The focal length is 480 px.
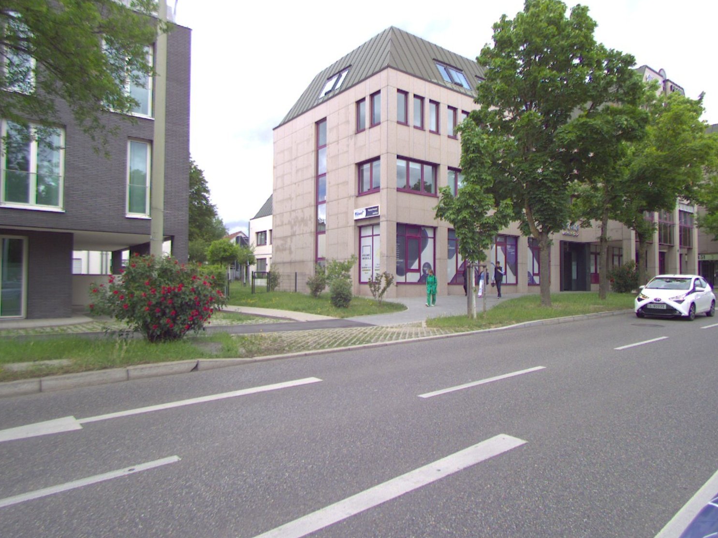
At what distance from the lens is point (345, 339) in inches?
404

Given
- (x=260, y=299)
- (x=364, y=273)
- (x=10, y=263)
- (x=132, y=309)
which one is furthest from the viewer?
(x=364, y=273)

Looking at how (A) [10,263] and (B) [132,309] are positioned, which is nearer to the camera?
(B) [132,309]

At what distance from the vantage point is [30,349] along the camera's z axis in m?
7.08

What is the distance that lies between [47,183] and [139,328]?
9.47 metres

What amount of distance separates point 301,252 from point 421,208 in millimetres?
8636

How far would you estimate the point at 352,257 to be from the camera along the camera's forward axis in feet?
71.8

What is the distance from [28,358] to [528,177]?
16077 millimetres

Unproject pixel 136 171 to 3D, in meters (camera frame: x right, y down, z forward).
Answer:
(-7.96, -3.37, 16.80)

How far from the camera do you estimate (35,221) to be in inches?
570

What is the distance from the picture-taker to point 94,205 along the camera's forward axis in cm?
1550

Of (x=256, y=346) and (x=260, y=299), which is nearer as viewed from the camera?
(x=256, y=346)

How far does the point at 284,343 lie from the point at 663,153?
63.8 feet

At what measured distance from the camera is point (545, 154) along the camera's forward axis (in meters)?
17.4

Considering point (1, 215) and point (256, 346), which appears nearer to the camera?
point (256, 346)

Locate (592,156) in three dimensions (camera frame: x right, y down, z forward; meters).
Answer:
(8.66, -4.05, 18.27)

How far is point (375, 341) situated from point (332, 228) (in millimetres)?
18102

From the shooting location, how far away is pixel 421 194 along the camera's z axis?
25.1 metres

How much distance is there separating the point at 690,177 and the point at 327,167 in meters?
18.1

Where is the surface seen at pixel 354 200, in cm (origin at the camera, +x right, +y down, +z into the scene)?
(-29, -355, 2571)

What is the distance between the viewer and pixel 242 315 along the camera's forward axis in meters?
17.1

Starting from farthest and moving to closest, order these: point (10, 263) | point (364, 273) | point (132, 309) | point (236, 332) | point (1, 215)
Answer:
1. point (364, 273)
2. point (10, 263)
3. point (1, 215)
4. point (236, 332)
5. point (132, 309)

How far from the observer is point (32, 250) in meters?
15.6
